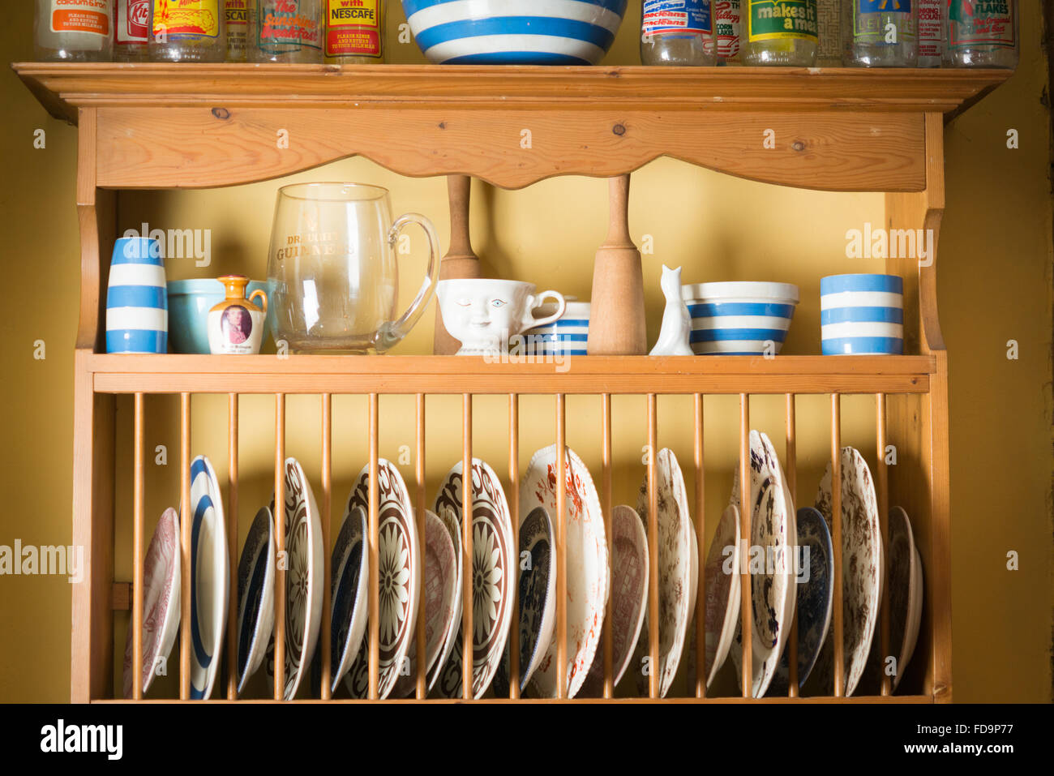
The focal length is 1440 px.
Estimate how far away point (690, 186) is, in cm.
159.1
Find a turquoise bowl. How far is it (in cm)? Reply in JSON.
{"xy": [197, 311], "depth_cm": 142.5}
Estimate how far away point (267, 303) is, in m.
1.439
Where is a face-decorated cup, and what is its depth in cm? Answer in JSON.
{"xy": [491, 312], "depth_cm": 140.4}
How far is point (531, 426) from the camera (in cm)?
157.2
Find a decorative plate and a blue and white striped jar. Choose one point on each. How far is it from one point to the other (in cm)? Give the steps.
Decorative plate: at (769, 566), depth ≈ 144.2 cm
Blue and white striped jar: at (137, 298), depth ≈ 137.4 cm
Offset across the image ≈ 67.0 cm
Depth offset = 144.2 − 137.4 = 6.8 cm
Total distance = √(offset across the image² + depth offset²) = √(67.0² + 6.8²) = 67.3 cm
